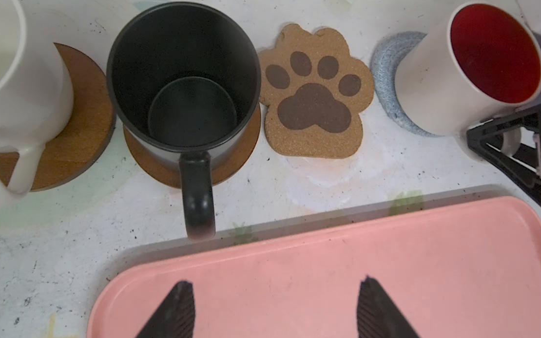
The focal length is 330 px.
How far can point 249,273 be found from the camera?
10.36 inches

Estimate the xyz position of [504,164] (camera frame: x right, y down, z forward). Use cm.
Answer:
(17.2, -0.4, 23.8)

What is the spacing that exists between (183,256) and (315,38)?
20.9 cm

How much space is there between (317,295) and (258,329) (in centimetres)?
5.0

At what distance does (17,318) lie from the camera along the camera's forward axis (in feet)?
0.778

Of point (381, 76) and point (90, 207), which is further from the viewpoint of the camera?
point (381, 76)

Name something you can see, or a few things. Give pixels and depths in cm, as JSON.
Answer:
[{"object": "black mug", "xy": [183, 81], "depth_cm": 25.7}, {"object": "brown disc coaster", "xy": [85, 115], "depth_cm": 24.9}, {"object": "tan paw coaster", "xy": [315, 96], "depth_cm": 28.9}, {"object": "grey-blue woven coaster", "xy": [387, 76], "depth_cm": 30.5}]

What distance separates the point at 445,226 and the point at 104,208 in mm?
282

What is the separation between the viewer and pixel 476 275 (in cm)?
29.7

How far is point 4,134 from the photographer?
175 mm

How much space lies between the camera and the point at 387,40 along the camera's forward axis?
314 mm

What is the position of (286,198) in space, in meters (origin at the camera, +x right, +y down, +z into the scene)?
(0.013, 0.021, 0.279)

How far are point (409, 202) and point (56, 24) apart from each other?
1.103 feet

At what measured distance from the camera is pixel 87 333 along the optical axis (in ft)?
0.753

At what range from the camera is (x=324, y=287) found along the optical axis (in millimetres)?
272

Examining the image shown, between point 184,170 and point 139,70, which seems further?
point 139,70

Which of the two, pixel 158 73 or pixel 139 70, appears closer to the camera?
pixel 139 70

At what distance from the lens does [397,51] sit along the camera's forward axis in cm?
31.0
